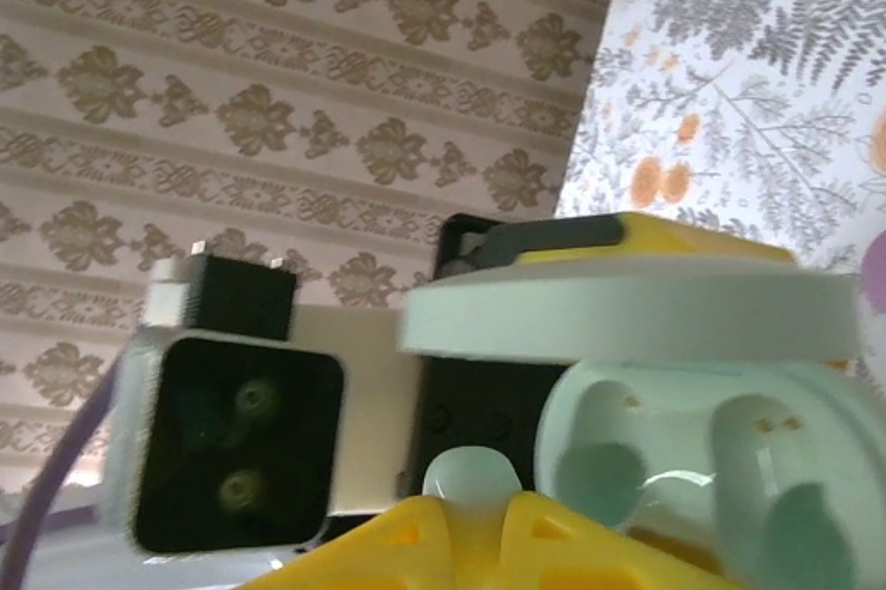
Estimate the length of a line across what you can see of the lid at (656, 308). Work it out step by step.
Real span ≈ 5.1 cm
Endpoints: (406, 308), (856, 308)
Span in the image = 856 − 406 = 450 px
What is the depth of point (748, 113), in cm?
41.4
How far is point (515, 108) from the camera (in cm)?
70.4
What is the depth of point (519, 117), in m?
0.71
